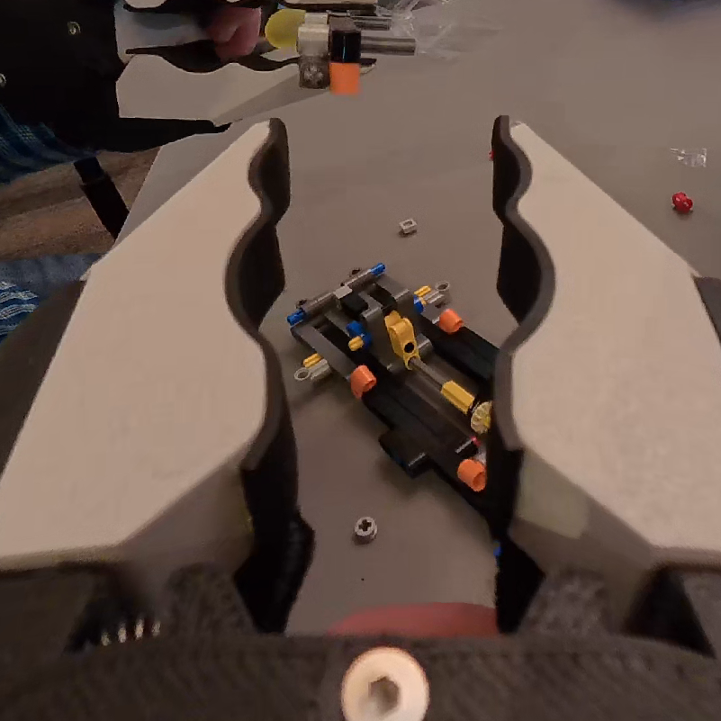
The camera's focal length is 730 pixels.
Input: Looking at this photo, is pixel (487, 130) or pixel (599, 22) farther from where the picture was taken? Use a full sentence.
Output: In this photo, of pixel (487, 130) and pixel (599, 22), the more distant one is pixel (599, 22).
Input: Looking at this photo, is pixel (695, 104) or pixel (222, 410) farther from where the picture was taken? Use a full sentence.
Output: In this photo, of pixel (695, 104) and pixel (222, 410), the more distant one is pixel (695, 104).
Input: Looking at this photo, is pixel (9, 640) or pixel (124, 184) farther from where the picture was taken? Use a full sentence.
Output: In this photo, of pixel (9, 640) and pixel (124, 184), the more distant one is pixel (124, 184).
Input: In this picture, how far from the camera is pixel (157, 619)? Use a full sentence.
Output: Pixel (157, 619) sits 7.4 cm from the camera.
Input: Not the pixel distance, the real one: how far is pixel (222, 410) from pixel (695, 104)? Use a full sentence.
Output: The distance of pixel (222, 410) from pixel (695, 104) is about 43.0 cm.
Input: What is the true 3D distance from pixel (487, 130) to pixel (124, 184)? Use a full sentence.
Output: The real-world distance between pixel (487, 130) and pixel (124, 184) is approximately 198.5 cm.
